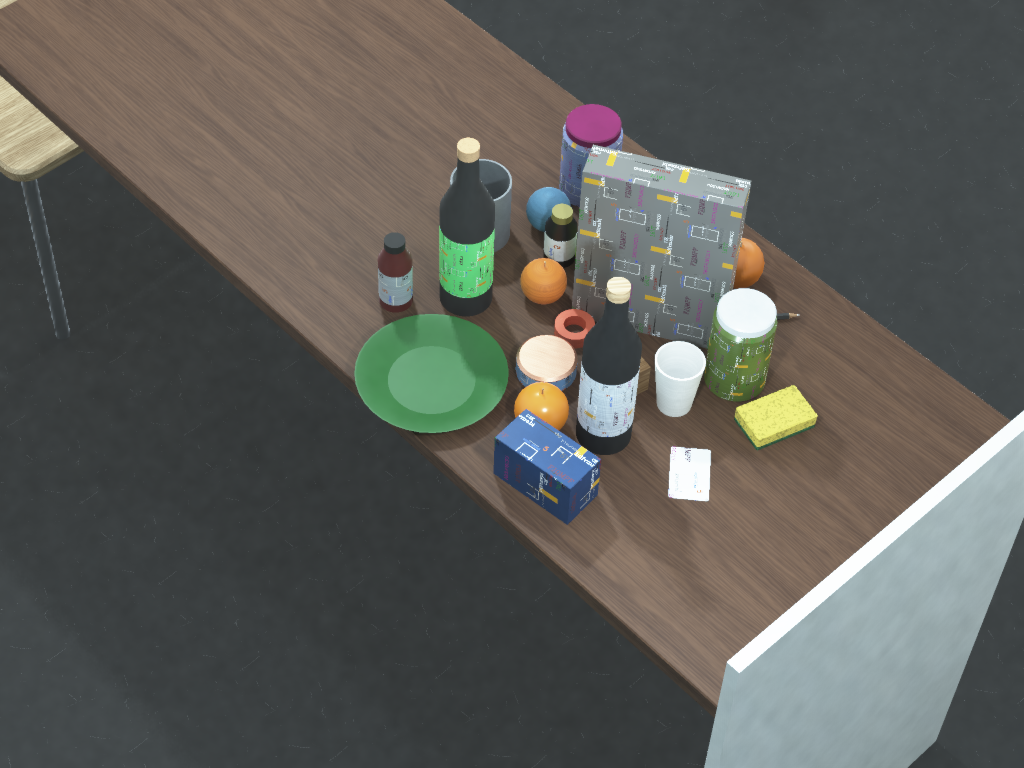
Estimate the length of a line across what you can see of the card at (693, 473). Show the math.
Real span ≈ 5.2 cm
Edge pixels: (670, 472), (709, 475)
Apparent span = sqrt((709 - 670)^2 + (475 - 472)^2) = 39 px
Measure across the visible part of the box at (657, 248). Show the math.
Real span ≈ 22.0 cm
Edge pixels: (578, 230), (736, 266)
Apparent span = sqrt((736 - 578)^2 + (266 - 230)^2) = 162 px
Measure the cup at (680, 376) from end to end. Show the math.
Real span ≈ 10.2 cm
Edge pixels: (680, 341), (680, 415)
Apparent span = 415 - 341 = 74 px
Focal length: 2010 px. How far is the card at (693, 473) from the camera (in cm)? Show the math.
Depth = focal length * real span / apparent span = 2010 * 5.2 / 39 = 268.0 cm
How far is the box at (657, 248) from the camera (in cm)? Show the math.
Depth = focal length * real span / apparent span = 2010 * 22.0 / 162 = 273.0 cm
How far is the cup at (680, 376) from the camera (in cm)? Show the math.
Depth = focal length * real span / apparent span = 2010 * 10.2 / 74 = 277.1 cm
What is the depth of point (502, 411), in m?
2.756
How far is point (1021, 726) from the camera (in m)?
3.414
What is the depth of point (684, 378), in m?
2.764
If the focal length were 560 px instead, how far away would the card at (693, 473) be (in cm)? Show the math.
Depth = focal length * real span / apparent span = 560 * 5.2 / 39 = 74.7 cm
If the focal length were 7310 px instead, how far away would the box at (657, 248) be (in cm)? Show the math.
Depth = focal length * real span / apparent span = 7310 * 22.0 / 162 = 992.7 cm
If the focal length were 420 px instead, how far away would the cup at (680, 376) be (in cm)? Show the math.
Depth = focal length * real span / apparent span = 420 * 10.2 / 74 = 57.9 cm
